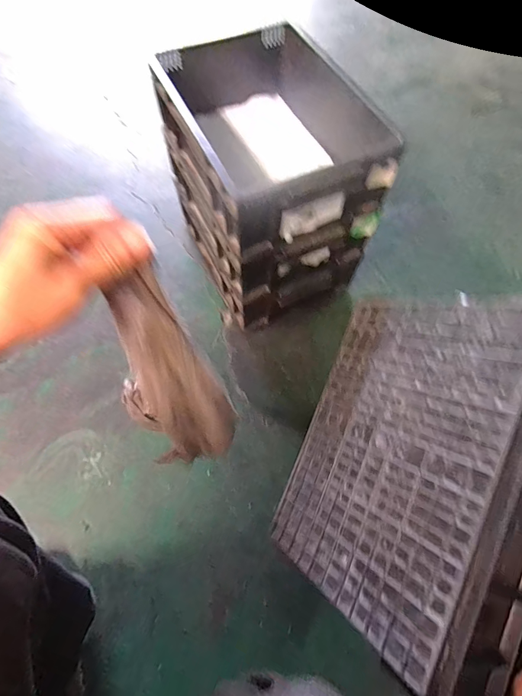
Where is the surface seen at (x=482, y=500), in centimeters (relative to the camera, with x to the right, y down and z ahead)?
(16.8, 11.6, 28.4)

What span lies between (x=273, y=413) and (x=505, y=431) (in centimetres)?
41.7

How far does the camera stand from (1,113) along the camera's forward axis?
1.04 m

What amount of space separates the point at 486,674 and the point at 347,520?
153 mm

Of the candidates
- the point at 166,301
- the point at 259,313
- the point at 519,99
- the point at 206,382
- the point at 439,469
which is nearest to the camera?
the point at 166,301

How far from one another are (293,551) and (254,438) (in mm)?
235

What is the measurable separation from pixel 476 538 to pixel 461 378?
0.419ft

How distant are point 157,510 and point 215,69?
0.72m

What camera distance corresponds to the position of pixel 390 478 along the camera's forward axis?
353mm

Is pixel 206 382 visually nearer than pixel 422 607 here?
No

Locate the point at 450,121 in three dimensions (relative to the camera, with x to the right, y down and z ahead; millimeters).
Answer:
(523, -624, 1031)

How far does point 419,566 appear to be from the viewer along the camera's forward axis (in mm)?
302

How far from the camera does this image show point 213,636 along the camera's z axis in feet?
1.71

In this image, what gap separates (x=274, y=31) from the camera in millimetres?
603

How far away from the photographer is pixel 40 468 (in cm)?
61.2

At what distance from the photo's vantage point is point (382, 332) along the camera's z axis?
0.43m

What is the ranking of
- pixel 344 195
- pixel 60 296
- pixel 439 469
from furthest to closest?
pixel 344 195 → pixel 439 469 → pixel 60 296

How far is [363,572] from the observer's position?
0.34m

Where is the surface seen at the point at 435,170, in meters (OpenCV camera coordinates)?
(0.426, -0.433, 0.914)

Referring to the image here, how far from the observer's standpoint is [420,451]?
34.0cm

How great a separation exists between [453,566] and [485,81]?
132.8 centimetres

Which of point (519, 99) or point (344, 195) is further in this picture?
point (519, 99)

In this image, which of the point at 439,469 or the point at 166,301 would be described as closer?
the point at 166,301
